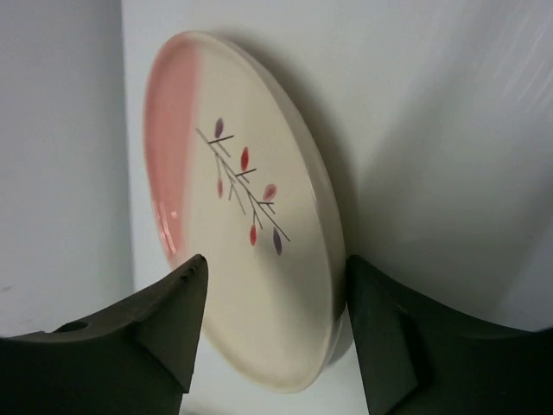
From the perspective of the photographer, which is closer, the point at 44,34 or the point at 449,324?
the point at 449,324

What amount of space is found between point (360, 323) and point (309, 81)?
0.09 m

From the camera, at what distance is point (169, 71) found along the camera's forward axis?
19.6 centimetres

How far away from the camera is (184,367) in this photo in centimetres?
11.1

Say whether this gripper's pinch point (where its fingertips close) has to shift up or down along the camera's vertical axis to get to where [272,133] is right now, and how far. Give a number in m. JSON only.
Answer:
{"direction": "up", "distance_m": 0.054}

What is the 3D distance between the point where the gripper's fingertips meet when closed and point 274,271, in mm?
18

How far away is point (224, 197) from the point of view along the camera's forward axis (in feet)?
0.62

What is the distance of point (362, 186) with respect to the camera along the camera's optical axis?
128 mm

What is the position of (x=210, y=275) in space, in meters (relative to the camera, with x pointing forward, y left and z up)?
(0.231, 0.048, -0.045)

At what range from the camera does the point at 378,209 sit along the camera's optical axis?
12.5cm

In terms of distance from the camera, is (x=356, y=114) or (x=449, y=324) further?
(x=356, y=114)

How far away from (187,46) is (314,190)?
108mm

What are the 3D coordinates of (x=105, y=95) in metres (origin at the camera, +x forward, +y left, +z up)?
(0.317, 0.165, 0.108)

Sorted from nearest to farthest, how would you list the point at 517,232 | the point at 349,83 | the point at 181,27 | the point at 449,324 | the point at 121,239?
the point at 449,324, the point at 517,232, the point at 349,83, the point at 181,27, the point at 121,239

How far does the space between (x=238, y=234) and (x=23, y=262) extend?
33.4 centimetres

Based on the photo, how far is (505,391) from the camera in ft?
0.16

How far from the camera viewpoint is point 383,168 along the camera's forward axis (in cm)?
11.9

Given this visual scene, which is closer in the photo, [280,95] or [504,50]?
[504,50]

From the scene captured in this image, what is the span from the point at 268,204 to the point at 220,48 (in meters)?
0.07

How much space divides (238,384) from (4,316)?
34.1 centimetres

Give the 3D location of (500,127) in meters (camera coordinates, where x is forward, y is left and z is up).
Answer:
(0.090, -0.059, 0.022)

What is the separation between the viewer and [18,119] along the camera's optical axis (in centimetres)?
28.8

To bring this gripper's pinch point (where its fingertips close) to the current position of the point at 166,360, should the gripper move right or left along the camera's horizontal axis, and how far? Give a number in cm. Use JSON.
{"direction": "left", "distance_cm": 3.0}

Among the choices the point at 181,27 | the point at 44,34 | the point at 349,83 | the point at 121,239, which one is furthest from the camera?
the point at 121,239

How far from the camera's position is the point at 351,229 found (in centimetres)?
13.8

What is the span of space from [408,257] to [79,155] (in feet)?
1.11

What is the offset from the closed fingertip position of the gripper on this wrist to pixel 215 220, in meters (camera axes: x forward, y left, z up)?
(0.057, 0.037, 0.017)
